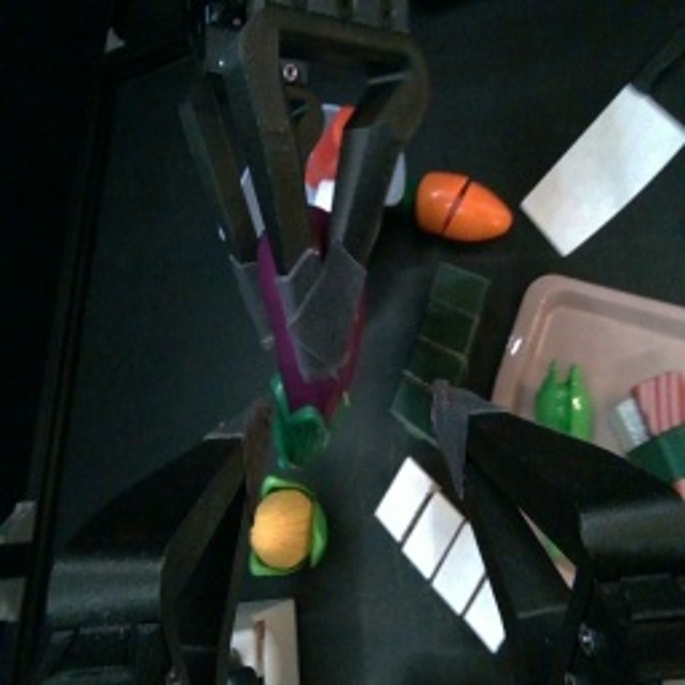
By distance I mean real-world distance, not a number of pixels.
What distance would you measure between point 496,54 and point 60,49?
535 millimetres

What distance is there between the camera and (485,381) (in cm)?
35.1

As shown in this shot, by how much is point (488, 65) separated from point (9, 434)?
0.580 metres

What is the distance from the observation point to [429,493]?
0.307m

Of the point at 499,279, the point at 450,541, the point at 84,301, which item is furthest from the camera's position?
the point at 84,301

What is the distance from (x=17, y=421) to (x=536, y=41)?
62.1cm

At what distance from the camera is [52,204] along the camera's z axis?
20.09 inches

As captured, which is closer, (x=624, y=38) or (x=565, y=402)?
(x=565, y=402)

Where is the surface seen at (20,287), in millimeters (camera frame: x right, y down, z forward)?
(-364, -49, 466)

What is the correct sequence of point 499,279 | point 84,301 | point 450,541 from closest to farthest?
point 450,541, point 499,279, point 84,301

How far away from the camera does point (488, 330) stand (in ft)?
1.181

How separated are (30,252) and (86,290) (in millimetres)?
64

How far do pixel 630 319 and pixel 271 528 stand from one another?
30.1 centimetres

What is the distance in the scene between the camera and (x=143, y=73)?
57.1cm

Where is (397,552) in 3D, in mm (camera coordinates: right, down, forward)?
(43, 126, 340)

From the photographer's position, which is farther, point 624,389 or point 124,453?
point 124,453

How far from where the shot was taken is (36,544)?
0.435 metres

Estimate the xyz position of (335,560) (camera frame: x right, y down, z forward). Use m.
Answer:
(-0.007, 0.136, 0.352)

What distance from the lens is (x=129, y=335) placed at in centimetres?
47.1

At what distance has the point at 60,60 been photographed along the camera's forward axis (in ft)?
1.748

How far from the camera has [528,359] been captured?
338 millimetres

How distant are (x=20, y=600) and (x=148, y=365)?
21.7 cm

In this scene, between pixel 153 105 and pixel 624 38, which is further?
pixel 153 105
